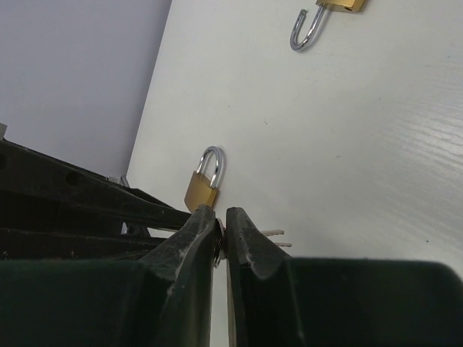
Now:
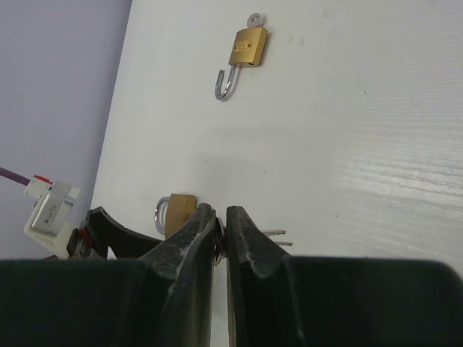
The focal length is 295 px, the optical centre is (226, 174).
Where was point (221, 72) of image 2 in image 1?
[303, 12]
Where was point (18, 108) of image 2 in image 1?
[70, 24]
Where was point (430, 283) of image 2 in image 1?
on the gripper
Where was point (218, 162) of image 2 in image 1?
[280, 128]
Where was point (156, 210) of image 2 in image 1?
[202, 159]
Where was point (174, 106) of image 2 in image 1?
[237, 45]
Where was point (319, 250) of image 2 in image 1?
hidden
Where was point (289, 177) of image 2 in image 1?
[370, 173]
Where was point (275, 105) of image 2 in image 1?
[371, 74]
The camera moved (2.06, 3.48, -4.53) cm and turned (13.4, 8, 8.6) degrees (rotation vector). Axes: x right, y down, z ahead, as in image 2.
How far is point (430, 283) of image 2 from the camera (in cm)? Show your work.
Match in image 1: it moves with the camera, so can't triangulate
Estimated depth ≈ 3.3 cm
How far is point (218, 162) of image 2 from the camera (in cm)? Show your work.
Match in image 1: (280, 128)
Lens distortion: small
Corrected for the turn = (280, 128) rotated by (-13.4, -8, -8.6) degrees = (236, 193)
Parallax in y = 193 − 162 = 31 px
Pixels from centre = 193 − 174 = 19 px
Depth = (focal length × move down − pixels from centre × move ahead) ÷ parallax = (295 × 3.48 − 19 × (-4.53)) ÷ 31 = (1026.6 − (-86.07)) ÷ 31 = 1112.67 ÷ 31 = 35.9 cm
